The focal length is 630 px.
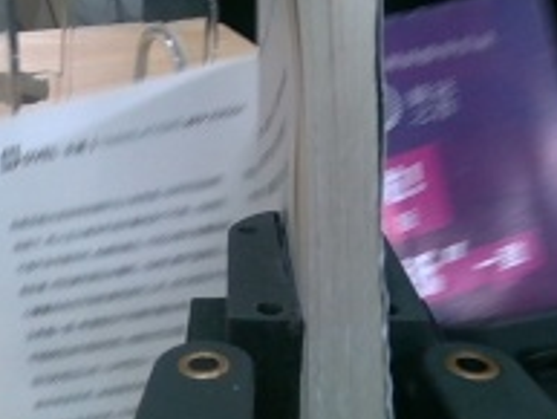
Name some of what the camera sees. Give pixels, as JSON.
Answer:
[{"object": "loose white printed leaf", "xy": [116, 275]}]

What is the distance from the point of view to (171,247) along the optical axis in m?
0.168

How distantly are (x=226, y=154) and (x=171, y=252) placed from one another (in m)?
0.030

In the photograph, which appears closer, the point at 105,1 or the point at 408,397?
the point at 408,397

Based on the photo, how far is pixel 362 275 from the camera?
2.96 inches

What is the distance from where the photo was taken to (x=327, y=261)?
7.6 centimetres

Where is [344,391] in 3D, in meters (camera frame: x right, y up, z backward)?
(0.008, -0.021, -0.073)

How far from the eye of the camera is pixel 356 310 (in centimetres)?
7.5

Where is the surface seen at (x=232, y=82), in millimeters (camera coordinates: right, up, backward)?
(-13, 34, -170)

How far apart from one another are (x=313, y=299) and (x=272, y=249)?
0.92 inches

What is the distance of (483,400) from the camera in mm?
67

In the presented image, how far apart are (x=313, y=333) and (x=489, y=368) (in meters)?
0.020

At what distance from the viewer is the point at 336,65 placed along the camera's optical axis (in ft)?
0.251

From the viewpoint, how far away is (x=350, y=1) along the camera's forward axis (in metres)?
0.076

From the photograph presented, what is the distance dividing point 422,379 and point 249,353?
0.021 metres

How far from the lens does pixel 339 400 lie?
0.239ft
